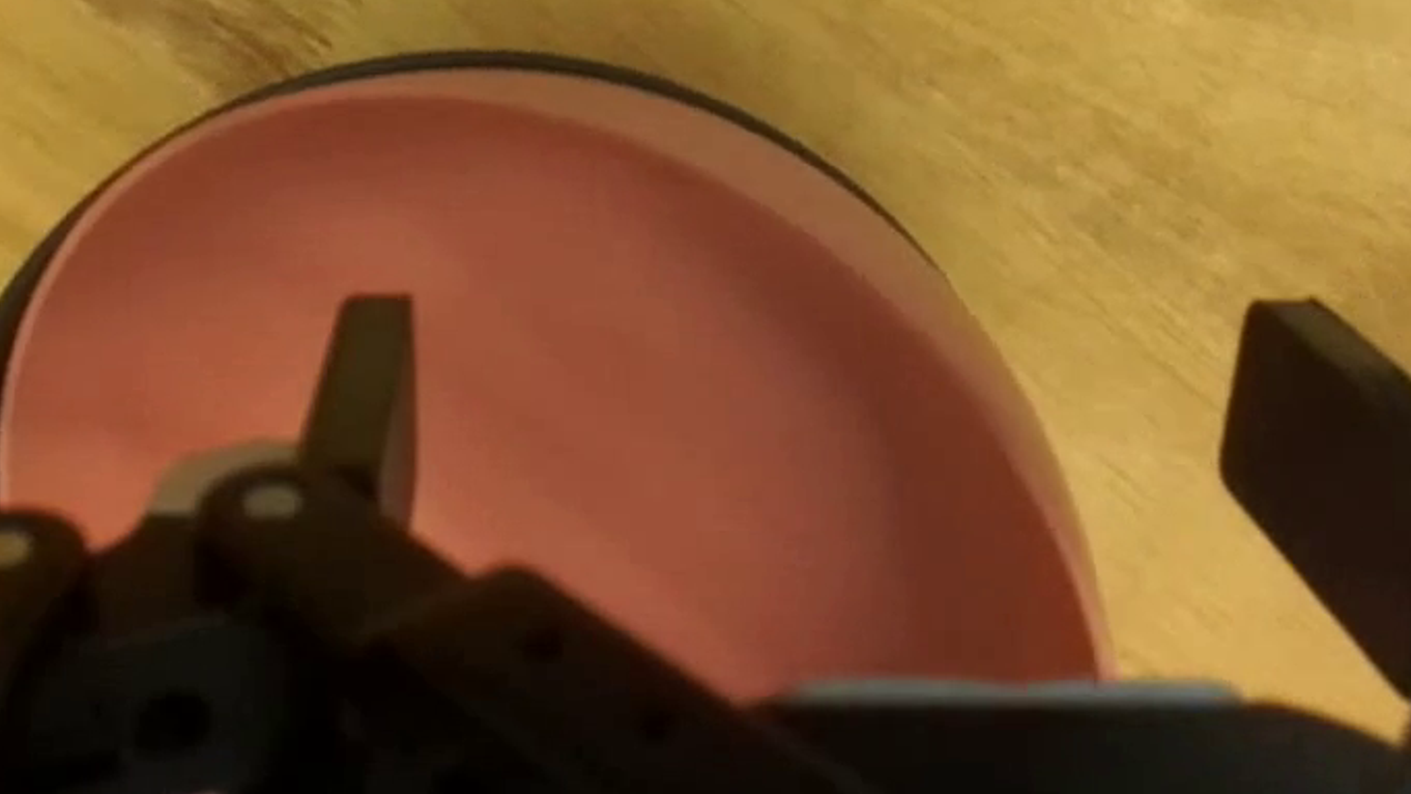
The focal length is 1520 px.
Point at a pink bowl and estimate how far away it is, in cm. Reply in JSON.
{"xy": [728, 423], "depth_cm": 24.5}
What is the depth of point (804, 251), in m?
0.23
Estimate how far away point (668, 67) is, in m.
0.29
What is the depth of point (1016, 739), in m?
0.09
